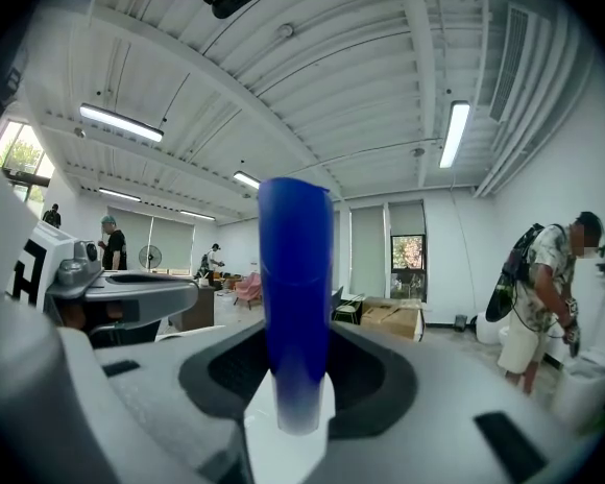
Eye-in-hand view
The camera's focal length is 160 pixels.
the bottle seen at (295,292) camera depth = 2.6 in.
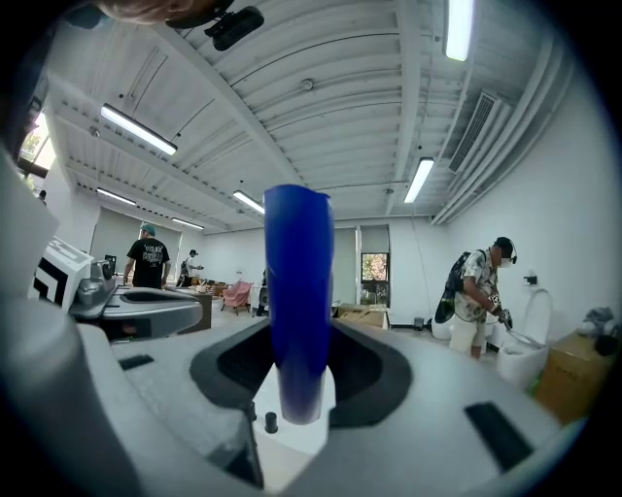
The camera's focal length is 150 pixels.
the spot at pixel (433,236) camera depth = 116.4 in.
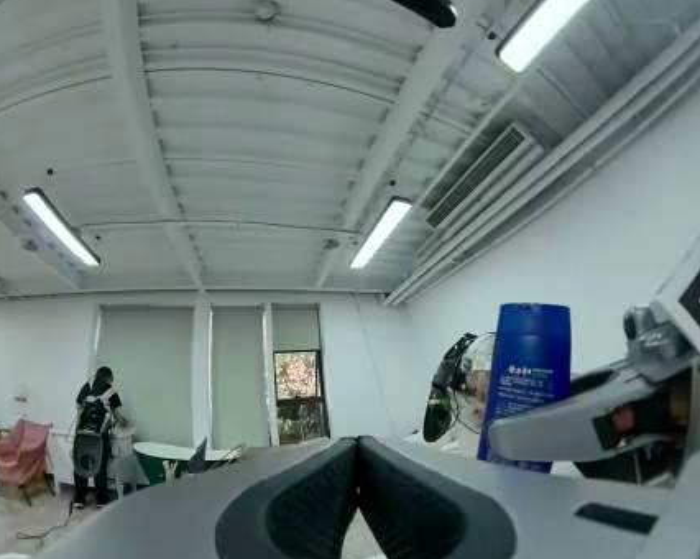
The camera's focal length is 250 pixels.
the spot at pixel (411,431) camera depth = 128.0 in.
